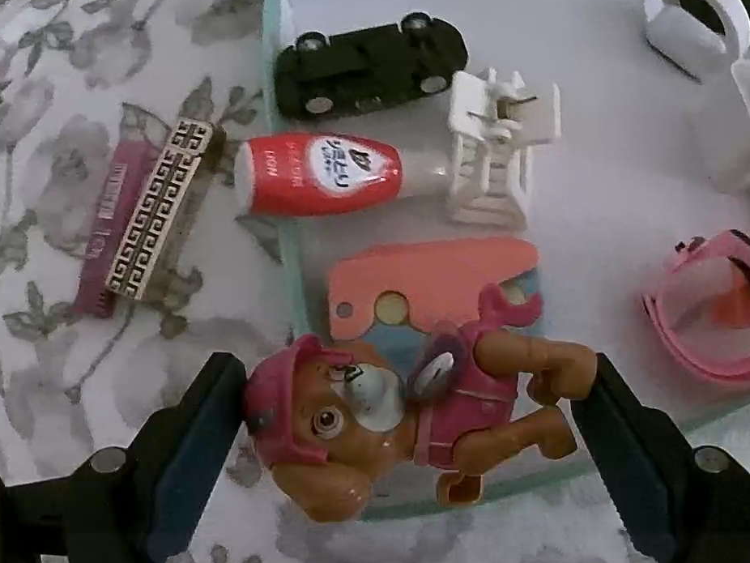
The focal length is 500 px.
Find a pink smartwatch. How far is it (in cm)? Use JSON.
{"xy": [728, 320], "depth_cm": 16.3}
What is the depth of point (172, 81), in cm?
22.2
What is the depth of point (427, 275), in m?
0.160
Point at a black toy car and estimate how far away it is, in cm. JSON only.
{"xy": [377, 67], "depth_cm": 18.5}
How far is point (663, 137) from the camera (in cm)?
19.6
